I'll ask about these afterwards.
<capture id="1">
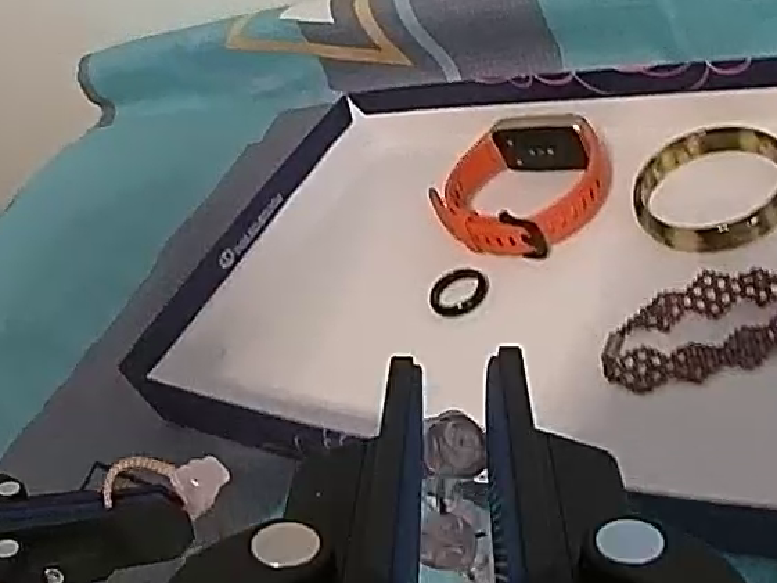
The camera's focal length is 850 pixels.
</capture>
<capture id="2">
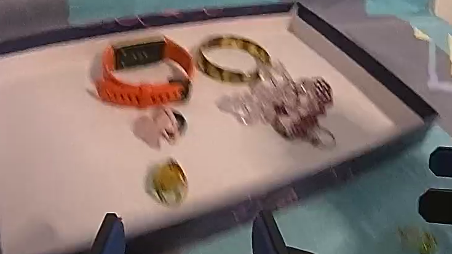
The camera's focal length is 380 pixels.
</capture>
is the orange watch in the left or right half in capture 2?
left

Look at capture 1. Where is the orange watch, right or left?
right

